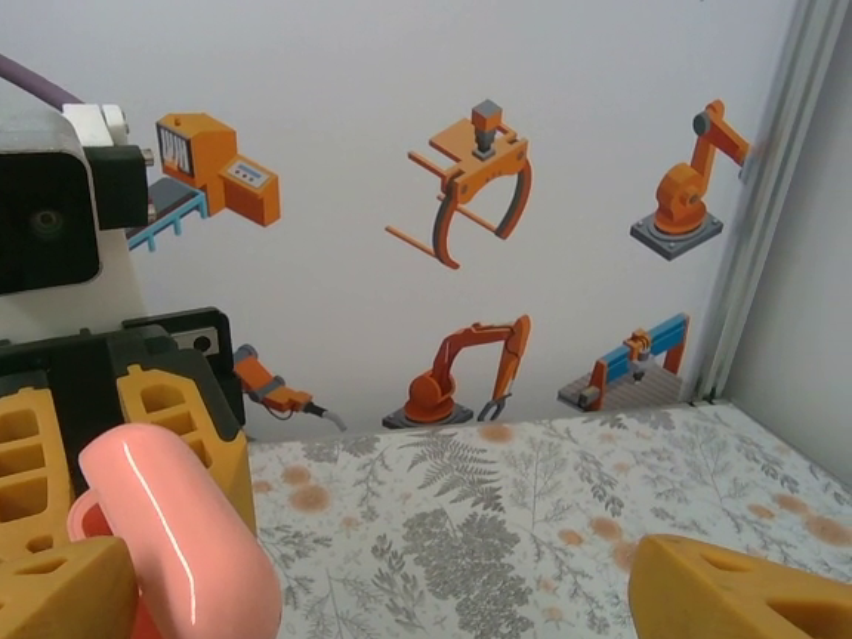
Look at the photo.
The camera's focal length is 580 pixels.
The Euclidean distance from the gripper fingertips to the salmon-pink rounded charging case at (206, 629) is 3 centimetres.
